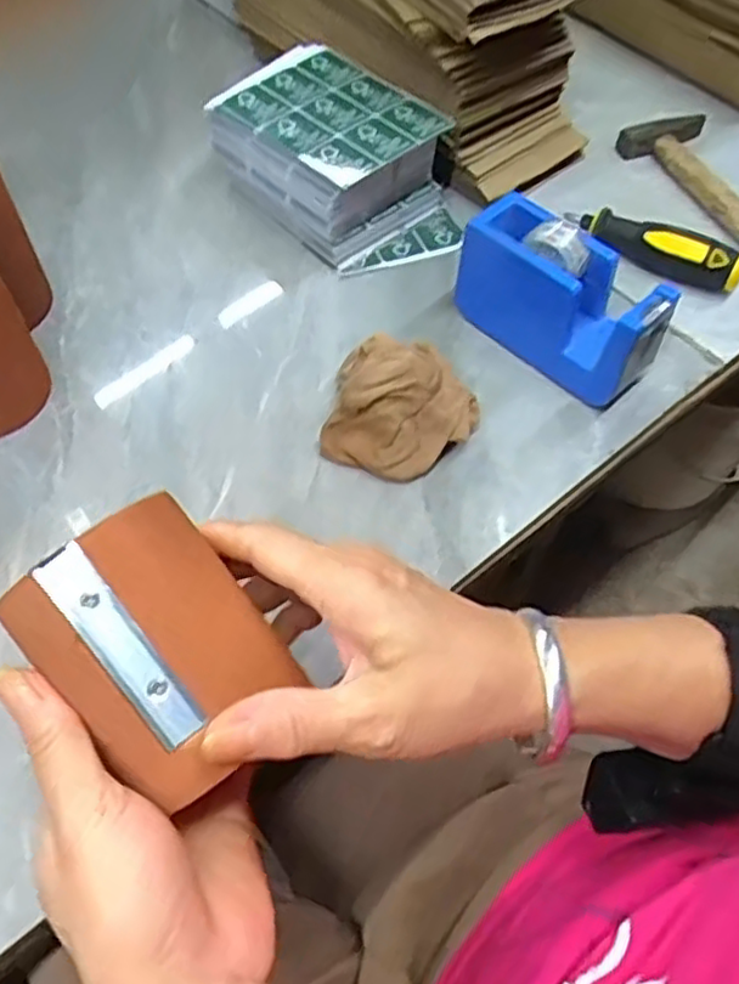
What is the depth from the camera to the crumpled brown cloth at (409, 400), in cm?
46.2
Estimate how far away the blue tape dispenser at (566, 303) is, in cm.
48.7
